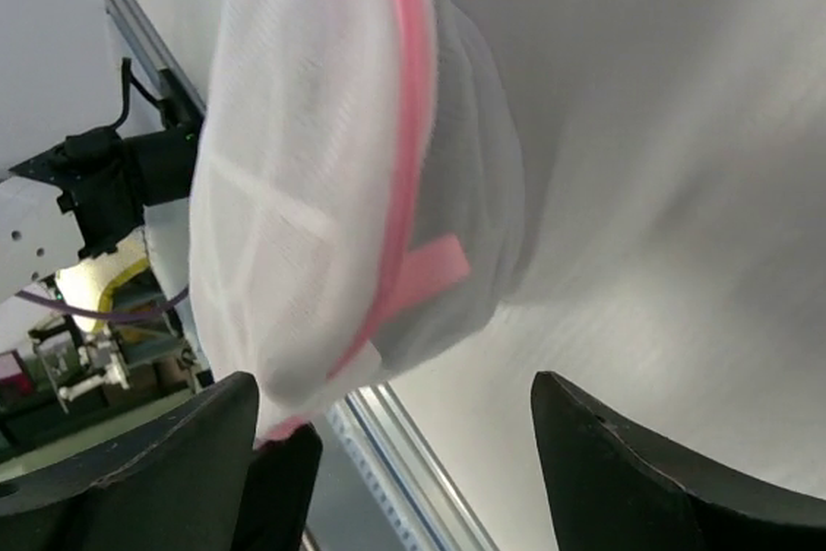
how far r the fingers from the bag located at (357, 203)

about 49 mm

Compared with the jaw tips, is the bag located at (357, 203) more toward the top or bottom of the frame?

top

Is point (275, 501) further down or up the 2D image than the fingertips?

down

